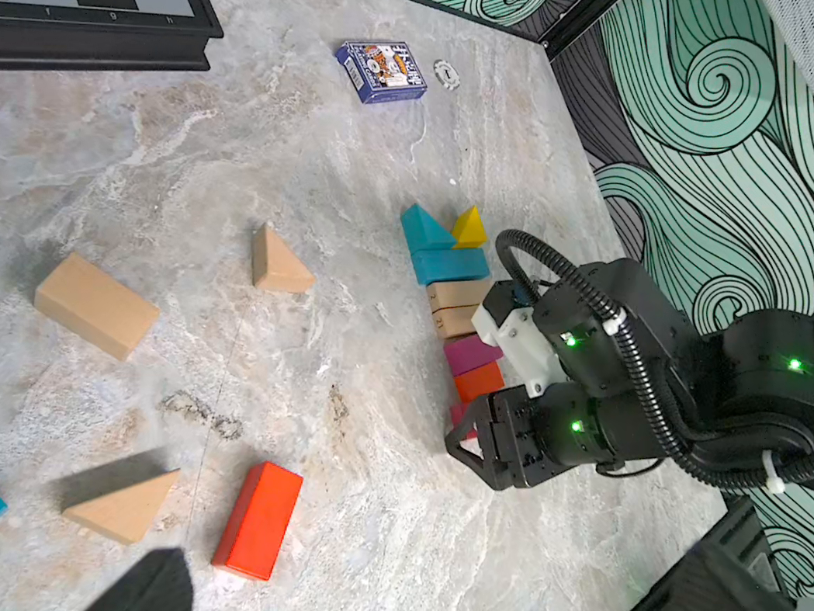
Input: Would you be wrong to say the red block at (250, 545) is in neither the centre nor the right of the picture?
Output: no
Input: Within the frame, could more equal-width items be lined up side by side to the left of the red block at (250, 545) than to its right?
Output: no
